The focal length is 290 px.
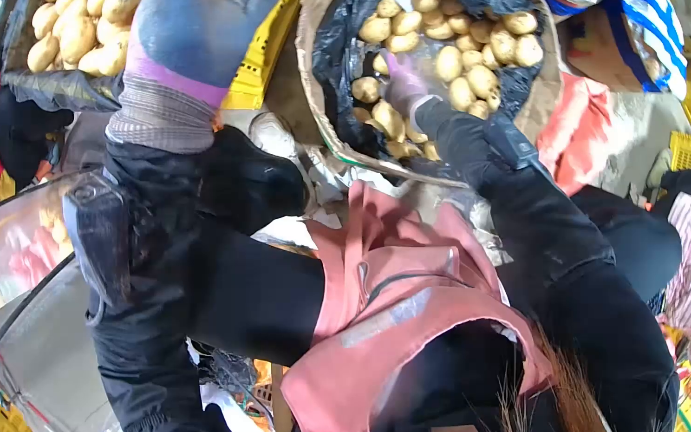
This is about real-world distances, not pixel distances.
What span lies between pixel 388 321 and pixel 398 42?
56.1 centimetres

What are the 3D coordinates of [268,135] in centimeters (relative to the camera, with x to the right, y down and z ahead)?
(-17.4, -18.1, 60.9)

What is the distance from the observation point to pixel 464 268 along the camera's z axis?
0.472 meters

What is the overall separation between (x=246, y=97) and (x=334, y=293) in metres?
0.438

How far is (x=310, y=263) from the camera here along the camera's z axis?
1.356 ft

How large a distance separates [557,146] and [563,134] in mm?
32

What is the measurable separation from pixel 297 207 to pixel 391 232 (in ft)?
0.788

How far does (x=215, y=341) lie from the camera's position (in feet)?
0.976

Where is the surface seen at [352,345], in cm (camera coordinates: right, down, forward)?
(0.5, 12.9, 26.6)

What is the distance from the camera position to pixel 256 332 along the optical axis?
1.079 feet

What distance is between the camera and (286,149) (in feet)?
2.011

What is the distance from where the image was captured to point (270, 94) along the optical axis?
2.077ft

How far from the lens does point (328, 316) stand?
1.205 ft

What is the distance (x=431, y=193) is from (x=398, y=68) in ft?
1.145

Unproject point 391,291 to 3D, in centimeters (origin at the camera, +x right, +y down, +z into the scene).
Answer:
(6.1, 10.3, 37.3)

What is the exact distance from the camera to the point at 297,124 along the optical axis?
2.190ft

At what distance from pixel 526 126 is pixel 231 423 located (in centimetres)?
92.8

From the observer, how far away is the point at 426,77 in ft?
1.959
